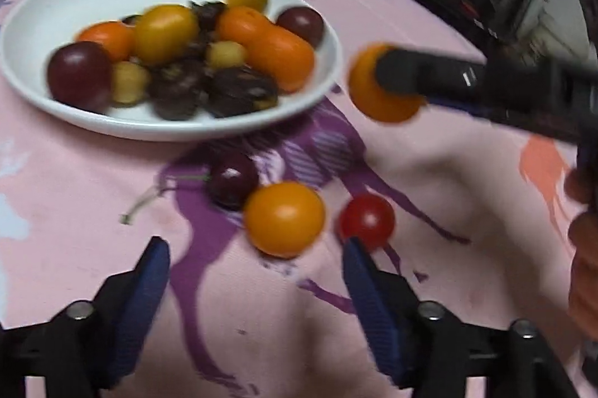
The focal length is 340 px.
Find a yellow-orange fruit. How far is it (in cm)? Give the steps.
Location: (284, 218)
Endpoints: (247, 200), (319, 236)
Apparent size = √((319 - 247)² + (236 - 200)²) = 80 px
Physical size ≈ 3.6 cm
Depth = focal length · physical size / apparent size = 340 · 3.6 / 80 = 15.3 cm
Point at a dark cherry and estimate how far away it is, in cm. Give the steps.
Location: (232, 179)
Endpoints: (214, 203), (249, 156)
Apparent size = √((249 - 214)² + (203 - 156)²) = 59 px
Physical size ≈ 2.8 cm
Depth = focal length · physical size / apparent size = 340 · 2.8 / 59 = 16.1 cm
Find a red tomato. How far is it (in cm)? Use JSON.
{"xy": [367, 219], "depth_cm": 15.6}
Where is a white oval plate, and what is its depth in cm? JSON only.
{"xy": [48, 15], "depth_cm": 22.8}
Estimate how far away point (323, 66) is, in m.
0.236
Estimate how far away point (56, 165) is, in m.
0.162
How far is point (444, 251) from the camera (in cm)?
17.8
